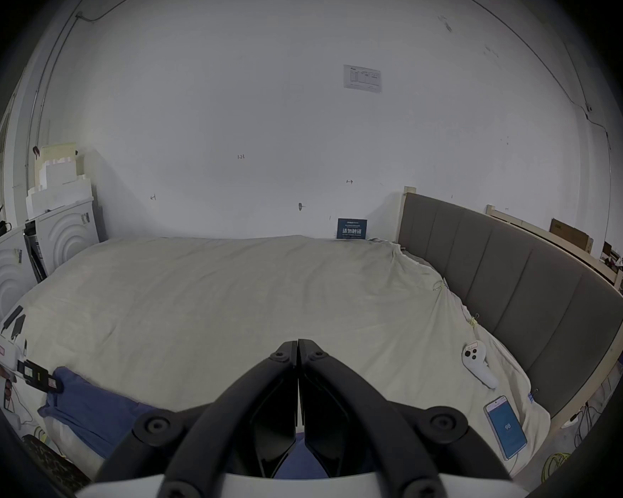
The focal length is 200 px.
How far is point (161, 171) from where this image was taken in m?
0.983

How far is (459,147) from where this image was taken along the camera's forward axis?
1.010m

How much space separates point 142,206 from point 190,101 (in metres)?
0.769

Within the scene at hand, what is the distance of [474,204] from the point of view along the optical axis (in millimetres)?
1155

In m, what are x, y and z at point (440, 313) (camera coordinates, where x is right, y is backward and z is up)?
(0.376, -0.492, -0.184)

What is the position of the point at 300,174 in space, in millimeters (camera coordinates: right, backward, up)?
(-57, -1062, 411)

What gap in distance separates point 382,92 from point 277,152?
2.362 feet

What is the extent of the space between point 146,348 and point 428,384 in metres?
0.633

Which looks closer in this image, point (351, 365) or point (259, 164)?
point (351, 365)

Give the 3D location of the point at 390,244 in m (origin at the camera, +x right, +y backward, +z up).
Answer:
(0.426, -1.037, 0.026)

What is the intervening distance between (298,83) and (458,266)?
116.0cm

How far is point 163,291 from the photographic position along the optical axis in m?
0.542

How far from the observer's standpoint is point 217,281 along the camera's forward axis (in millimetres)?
637

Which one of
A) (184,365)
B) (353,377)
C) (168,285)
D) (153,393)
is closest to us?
(353,377)

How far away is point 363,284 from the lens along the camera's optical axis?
665 millimetres

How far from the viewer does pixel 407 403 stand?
10.95 inches

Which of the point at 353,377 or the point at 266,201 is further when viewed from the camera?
the point at 266,201

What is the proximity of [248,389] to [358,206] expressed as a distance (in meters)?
1.163

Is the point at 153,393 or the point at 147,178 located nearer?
the point at 153,393

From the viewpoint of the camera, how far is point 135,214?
3.473 feet

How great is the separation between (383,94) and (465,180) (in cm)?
79.2

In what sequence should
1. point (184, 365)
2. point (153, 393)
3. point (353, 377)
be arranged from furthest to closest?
point (184, 365), point (153, 393), point (353, 377)

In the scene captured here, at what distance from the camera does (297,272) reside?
2.422 ft
